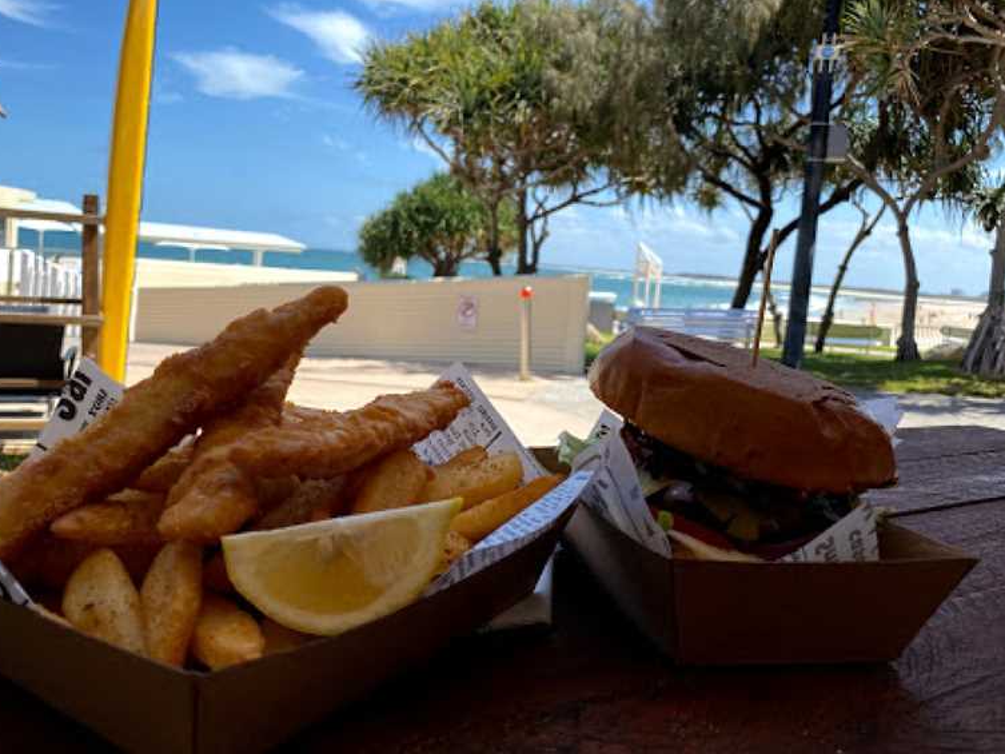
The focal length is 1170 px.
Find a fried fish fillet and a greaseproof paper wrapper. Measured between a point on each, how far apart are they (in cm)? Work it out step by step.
Fried fish fillet: at (134, 430), depth ≈ 39.7 cm
Greaseproof paper wrapper: at (650, 535), depth ≈ 43.3 cm
Offset in the image plane ≈ 18.7 cm
Depth offset = 43.3 - 39.7 = 3.6 cm
Distance = sqrt(offset in the image plane^2 + depth offset^2) = sqrt(18.7^2 + 3.6^2) = 19.0 cm
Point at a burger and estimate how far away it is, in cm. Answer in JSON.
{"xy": [737, 445], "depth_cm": 45.4}
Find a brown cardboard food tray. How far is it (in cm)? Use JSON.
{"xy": [772, 597], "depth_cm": 41.6}
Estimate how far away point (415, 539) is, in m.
0.366
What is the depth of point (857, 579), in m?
0.417
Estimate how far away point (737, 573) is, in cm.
40.7
